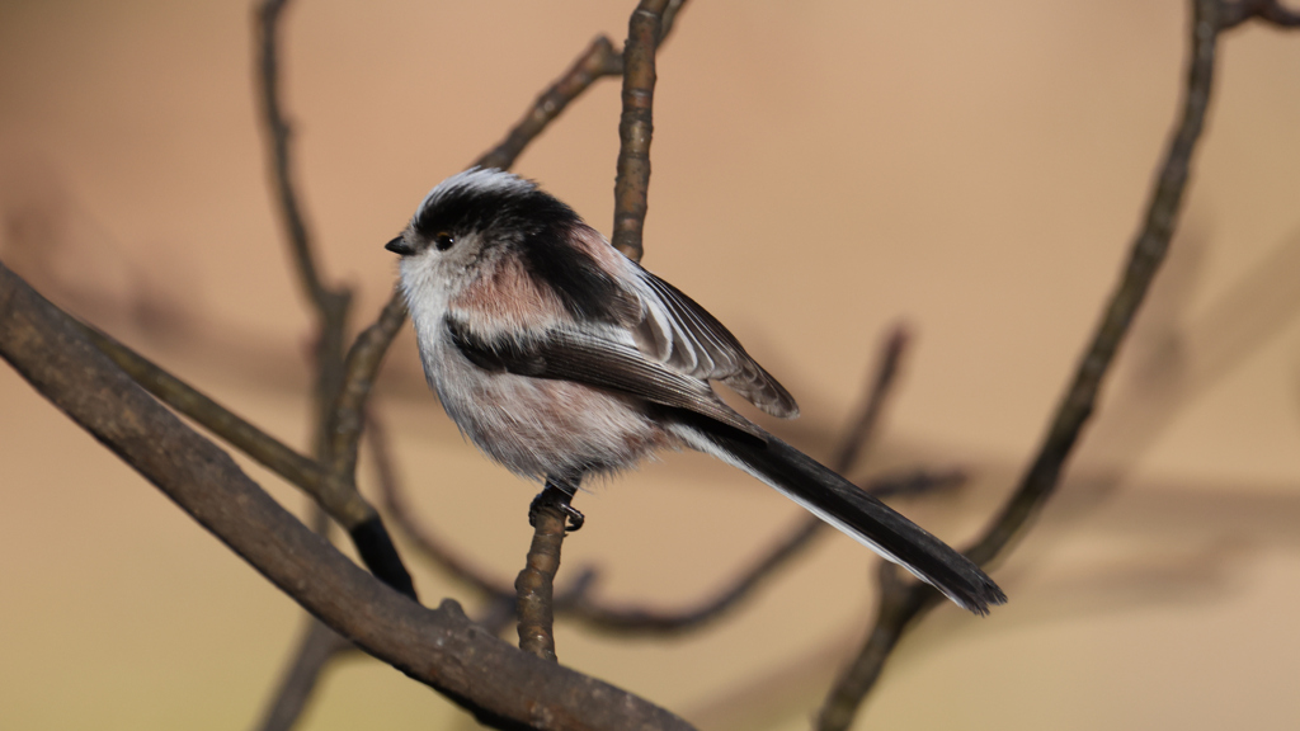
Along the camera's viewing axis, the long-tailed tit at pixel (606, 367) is 234 millimeters out.
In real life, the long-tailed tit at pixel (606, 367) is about 133 millimeters long.
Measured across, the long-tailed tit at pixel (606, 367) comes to 44 millimeters.
